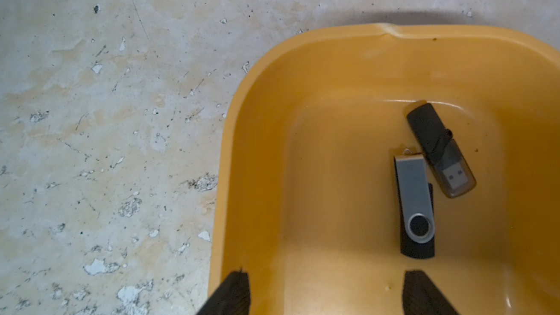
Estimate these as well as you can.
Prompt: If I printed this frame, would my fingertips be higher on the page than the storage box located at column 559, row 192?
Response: No.

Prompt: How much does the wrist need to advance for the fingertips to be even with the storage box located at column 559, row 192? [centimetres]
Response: Roughly 4.7 centimetres ahead of the tips.

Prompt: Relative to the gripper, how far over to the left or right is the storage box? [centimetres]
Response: Approximately 11.2 centimetres to the right.

